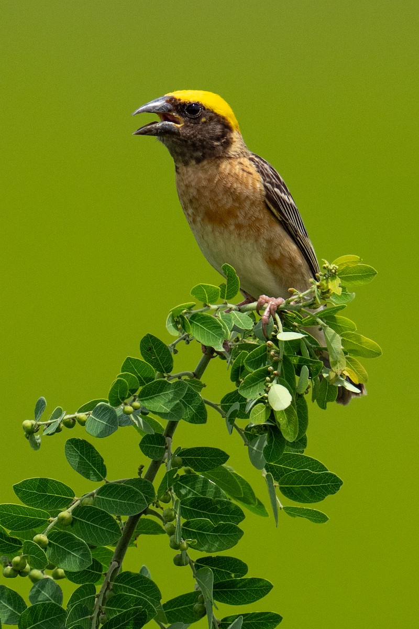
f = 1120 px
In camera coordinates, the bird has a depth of 43 cm.
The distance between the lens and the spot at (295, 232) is 45 cm.
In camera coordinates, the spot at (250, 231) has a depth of 44 cm.
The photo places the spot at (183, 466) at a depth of 30 cm.
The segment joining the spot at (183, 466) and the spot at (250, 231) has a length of 16 cm.
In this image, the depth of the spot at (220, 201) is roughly 43 cm.
